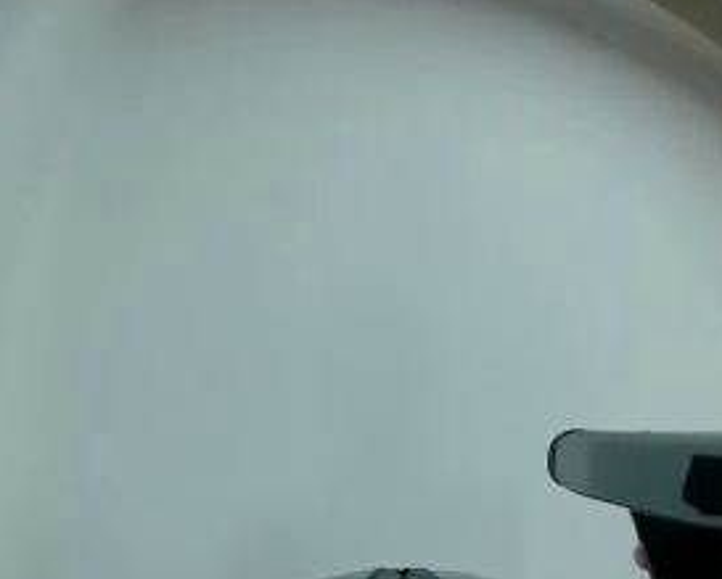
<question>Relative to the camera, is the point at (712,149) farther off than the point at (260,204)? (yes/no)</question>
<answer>yes</answer>
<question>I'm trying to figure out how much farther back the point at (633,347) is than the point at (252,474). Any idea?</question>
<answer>16.2 centimetres</answer>
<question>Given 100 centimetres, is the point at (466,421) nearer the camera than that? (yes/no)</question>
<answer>yes</answer>
